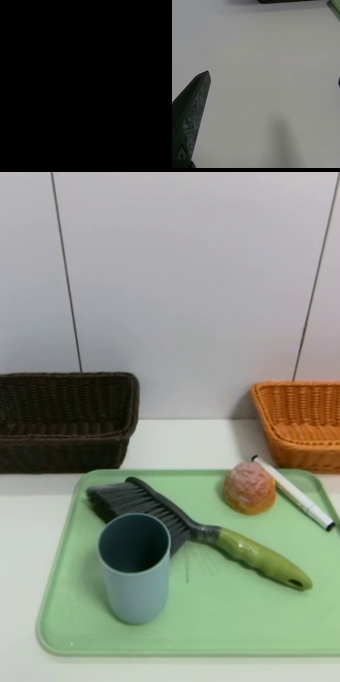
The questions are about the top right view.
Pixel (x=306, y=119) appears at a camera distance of 19cm.
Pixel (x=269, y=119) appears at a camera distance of 20cm.
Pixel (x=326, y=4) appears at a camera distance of 40cm.
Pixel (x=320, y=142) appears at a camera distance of 17cm.
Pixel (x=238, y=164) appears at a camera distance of 17cm.
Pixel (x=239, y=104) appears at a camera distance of 22cm.
